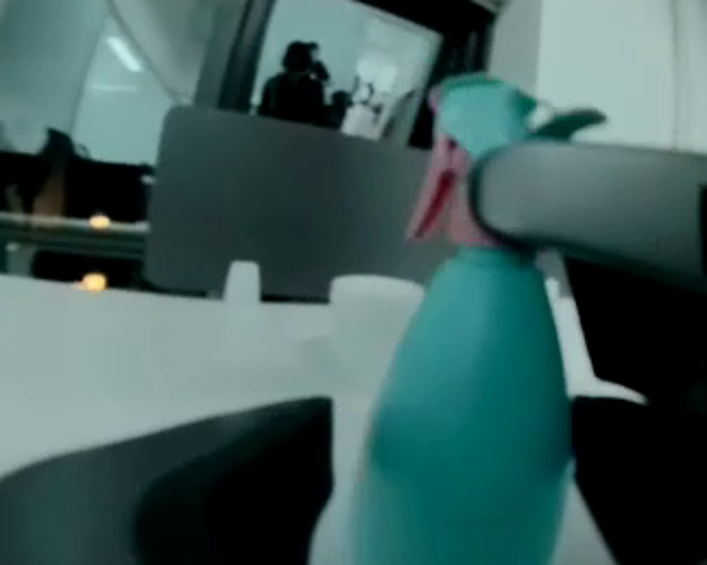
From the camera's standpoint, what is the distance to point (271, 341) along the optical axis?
35.7cm

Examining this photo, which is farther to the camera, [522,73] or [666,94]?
[666,94]

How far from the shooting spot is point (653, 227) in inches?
2.36

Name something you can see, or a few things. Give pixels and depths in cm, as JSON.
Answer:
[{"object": "teal spray bottle", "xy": [463, 433], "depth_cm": 7.7}]

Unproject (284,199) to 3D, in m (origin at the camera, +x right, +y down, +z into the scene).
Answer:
(-0.094, -0.108, 0.443)

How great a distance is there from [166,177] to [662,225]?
486mm

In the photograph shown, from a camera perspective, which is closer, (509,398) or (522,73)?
(509,398)

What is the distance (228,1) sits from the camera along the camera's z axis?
0.66m

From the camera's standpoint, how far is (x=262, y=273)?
1.512 ft

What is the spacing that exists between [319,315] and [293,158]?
0.21 metres

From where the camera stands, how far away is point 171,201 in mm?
414

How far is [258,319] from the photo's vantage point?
0.42m

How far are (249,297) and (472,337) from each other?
411 millimetres

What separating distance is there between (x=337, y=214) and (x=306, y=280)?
3.96 inches

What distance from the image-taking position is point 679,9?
2.580ft

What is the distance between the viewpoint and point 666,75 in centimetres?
88.1

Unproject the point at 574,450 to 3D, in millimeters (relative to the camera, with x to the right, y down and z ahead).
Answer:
(50, 43, 63)

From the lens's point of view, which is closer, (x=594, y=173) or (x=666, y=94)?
(x=594, y=173)
